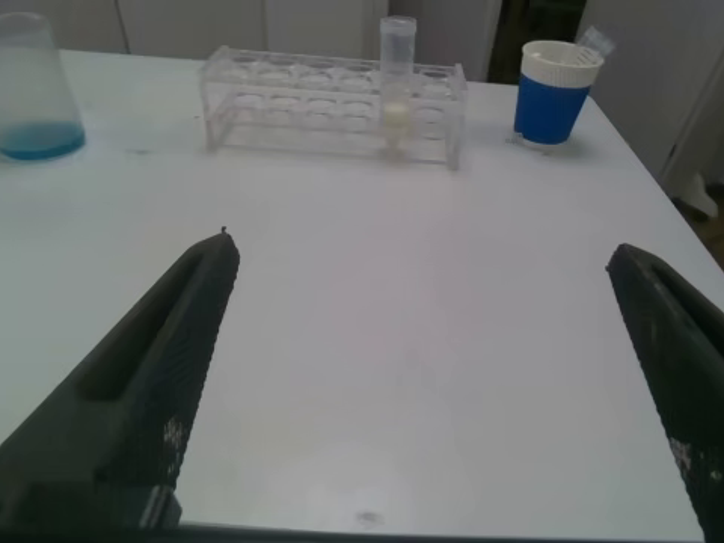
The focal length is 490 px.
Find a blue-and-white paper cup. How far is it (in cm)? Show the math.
Location: (561, 65)
Edges: (552, 145), (564, 43)
Size in the image = sqrt((564 - 552)^2 + (145 - 43)^2) = 103 px
Real size ≈ 10.2 cm
Distance = focal length * real size / size in the image = 490 * 10.2 / 103 = 48.5 cm
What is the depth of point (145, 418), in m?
0.074
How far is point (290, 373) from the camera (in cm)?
27.9
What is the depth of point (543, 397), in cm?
27.7
